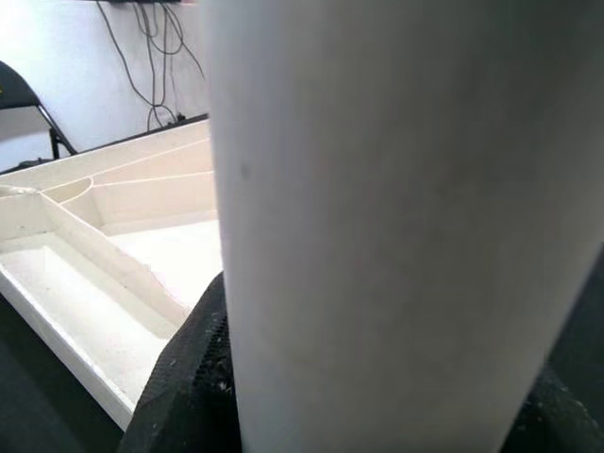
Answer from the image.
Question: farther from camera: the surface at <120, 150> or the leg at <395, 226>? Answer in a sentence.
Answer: Measured from the camera, the farther of the surface at <120, 150> and the leg at <395, 226> is the surface at <120, 150>.

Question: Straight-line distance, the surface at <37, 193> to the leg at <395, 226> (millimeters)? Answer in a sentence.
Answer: Measured in 3D, the distance from the surface at <37, 193> to the leg at <395, 226> is 246 mm.

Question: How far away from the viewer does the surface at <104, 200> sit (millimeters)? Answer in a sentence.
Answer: In this image, the depth of the surface at <104, 200> is roughly 244 mm.

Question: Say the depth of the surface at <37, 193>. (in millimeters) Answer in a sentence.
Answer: The surface at <37, 193> lies at roughly 225 mm from the camera.

